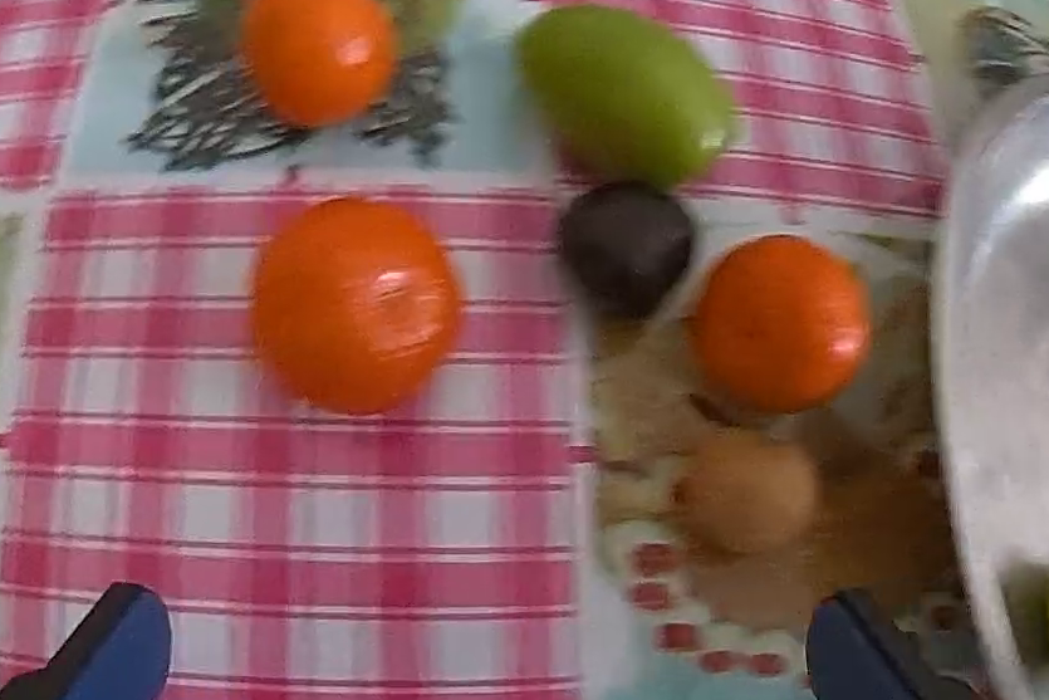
1. Cutting away the image from the top down, is the green oval fruit at pixel (625, 93) gone before the brown round fruit at pixel (753, 490)?
yes
2. If I add a logo on one half, which half keeps it off the brown round fruit at pixel (753, 490), right or left?
left
